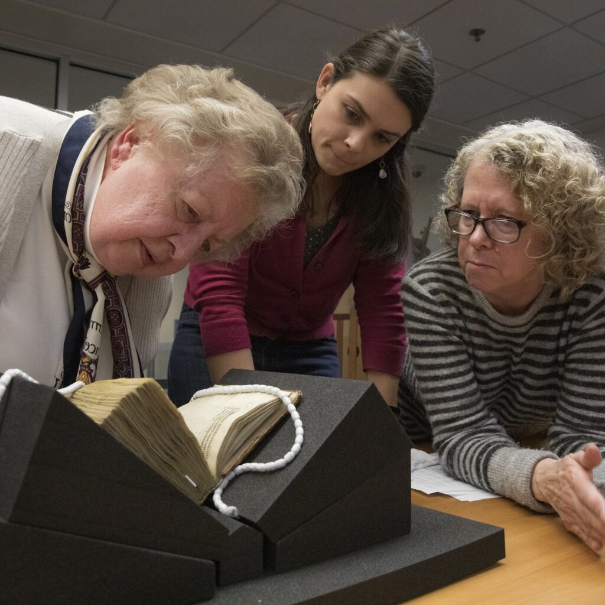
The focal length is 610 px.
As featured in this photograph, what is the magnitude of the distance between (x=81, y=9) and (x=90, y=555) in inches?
139

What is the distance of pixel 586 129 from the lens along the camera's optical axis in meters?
5.19

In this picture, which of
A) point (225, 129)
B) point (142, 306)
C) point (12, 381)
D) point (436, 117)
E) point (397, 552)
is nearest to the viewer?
point (12, 381)

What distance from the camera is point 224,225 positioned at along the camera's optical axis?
97 cm

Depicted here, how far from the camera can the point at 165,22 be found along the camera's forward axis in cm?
346

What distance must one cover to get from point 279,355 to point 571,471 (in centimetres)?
79

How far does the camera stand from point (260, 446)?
0.69 meters

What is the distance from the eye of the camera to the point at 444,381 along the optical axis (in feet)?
3.73

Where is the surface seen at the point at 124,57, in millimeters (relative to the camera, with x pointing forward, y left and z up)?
(3908, 1141, 1568)

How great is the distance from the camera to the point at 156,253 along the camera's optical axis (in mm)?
947

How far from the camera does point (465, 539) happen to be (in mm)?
690

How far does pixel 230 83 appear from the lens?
3.35ft

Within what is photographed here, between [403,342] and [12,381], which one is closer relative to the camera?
[12,381]

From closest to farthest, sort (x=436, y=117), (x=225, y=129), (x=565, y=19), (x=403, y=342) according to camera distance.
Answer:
(x=225, y=129) → (x=403, y=342) → (x=565, y=19) → (x=436, y=117)

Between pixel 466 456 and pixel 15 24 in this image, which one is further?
pixel 15 24

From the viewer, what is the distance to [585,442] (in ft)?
3.47

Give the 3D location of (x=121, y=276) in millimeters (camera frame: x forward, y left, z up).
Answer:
(1154, 342, 49)

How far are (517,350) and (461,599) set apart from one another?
668mm

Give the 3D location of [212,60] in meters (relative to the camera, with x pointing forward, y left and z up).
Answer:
(3.92, 0.57, 1.55)

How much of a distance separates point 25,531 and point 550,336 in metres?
0.99

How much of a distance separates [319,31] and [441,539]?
11.1ft

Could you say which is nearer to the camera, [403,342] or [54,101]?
[403,342]

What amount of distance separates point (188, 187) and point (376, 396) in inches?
17.1
